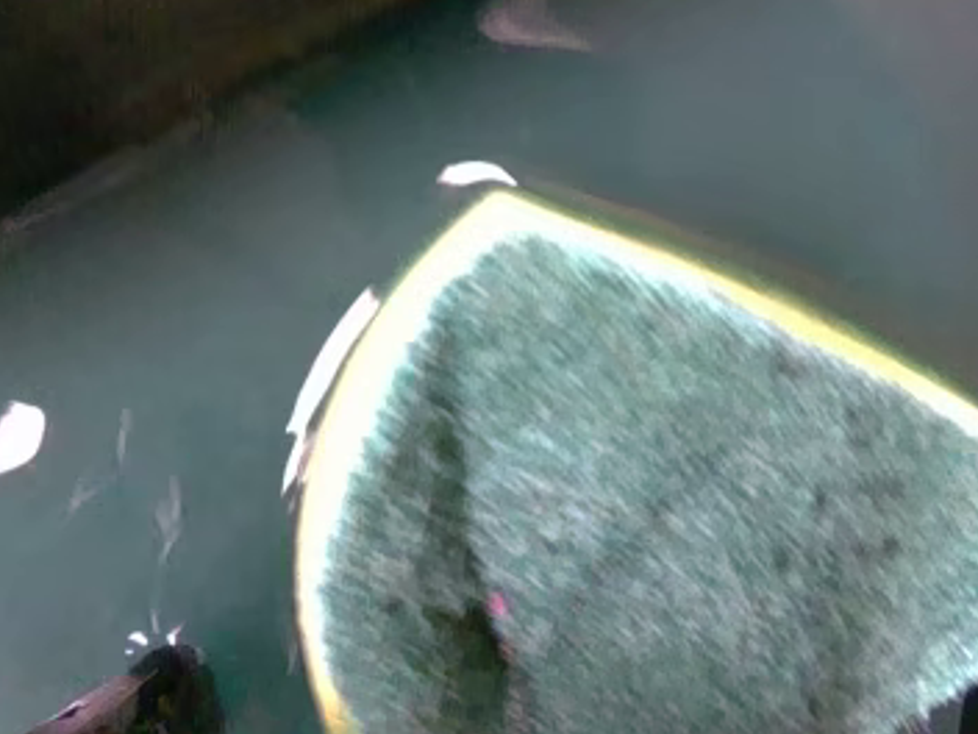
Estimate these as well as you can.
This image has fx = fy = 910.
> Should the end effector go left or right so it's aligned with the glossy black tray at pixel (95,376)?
left
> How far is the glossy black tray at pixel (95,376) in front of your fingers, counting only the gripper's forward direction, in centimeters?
1.2 centimeters
